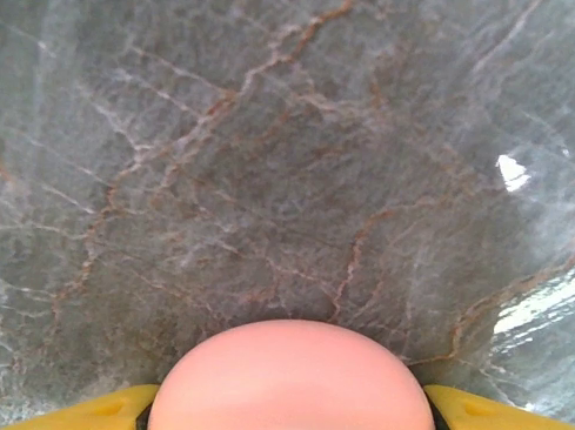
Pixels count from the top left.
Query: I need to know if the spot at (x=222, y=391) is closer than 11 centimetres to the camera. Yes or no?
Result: Yes
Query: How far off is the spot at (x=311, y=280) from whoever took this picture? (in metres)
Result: 0.076 metres
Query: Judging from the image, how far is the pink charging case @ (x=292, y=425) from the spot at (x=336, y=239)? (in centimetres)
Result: 2.9 centimetres
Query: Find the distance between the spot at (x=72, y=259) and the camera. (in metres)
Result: 0.075 metres
